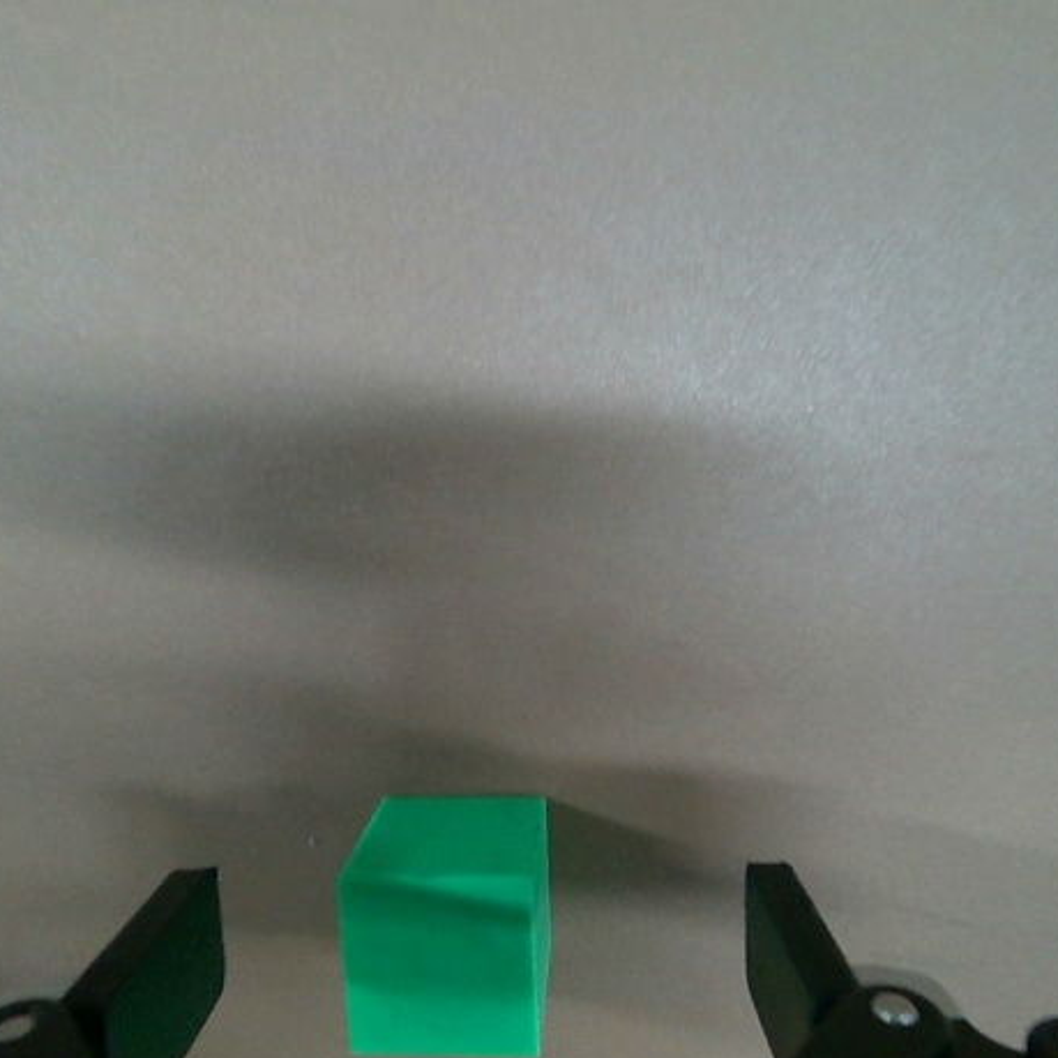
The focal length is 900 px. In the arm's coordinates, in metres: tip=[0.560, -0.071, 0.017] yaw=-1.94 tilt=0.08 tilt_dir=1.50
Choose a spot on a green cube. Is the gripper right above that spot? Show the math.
Green cube: at (441, 888)
Spot straight below the gripper: (484, 881)
Offset right in the image ≈ -0.004 m
Offset up in the image ≈ 0.008 m
Image right, in the arm's axes = (cos(yaw), sin(yaw)) = (cos(-1.94), sin(-1.94)) = (-0.361, -0.933)
Image up, in the arm's axes = (-sin(yaw), cos(yaw)) = (0.933, -0.361)
Move = offset right * image right + offset up * image up = -0.004 * (-0.361, -0.933) + 0.008 * (0.933, -0.361) = (0.009, 0.001) m
New position = tip + move = (0.560, -0.071) + (0.009, 0.001) = (0.569, -0.070) m
Distance to move = sqrt(0.009^2 + 0.001^2) = 0.009 m
Lined up (within 0.02 m)? 0.009 < 0.02, so yes
